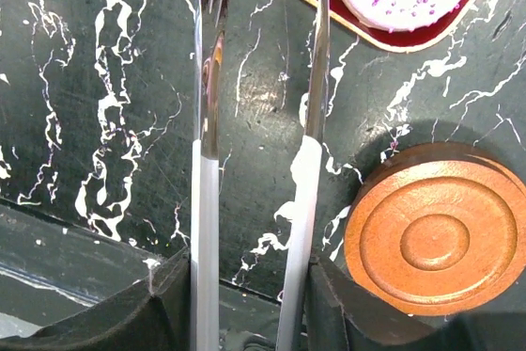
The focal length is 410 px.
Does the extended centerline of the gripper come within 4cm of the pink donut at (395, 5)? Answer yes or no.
no
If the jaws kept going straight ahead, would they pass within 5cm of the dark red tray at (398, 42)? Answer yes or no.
no
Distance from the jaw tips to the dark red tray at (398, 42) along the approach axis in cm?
12cm
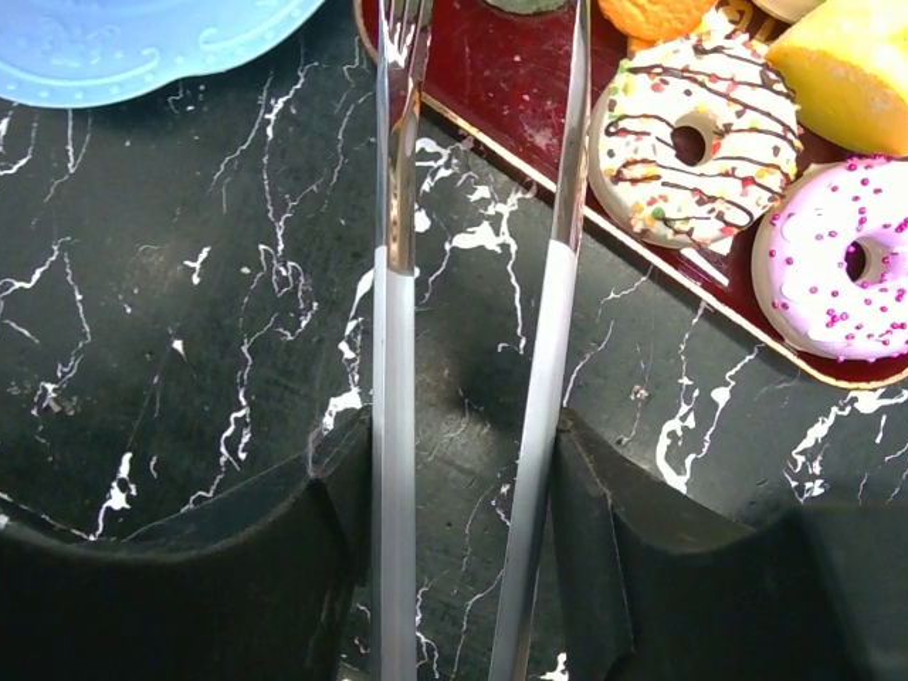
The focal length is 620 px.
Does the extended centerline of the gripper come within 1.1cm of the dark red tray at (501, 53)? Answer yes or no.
no
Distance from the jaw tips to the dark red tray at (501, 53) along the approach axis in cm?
15cm
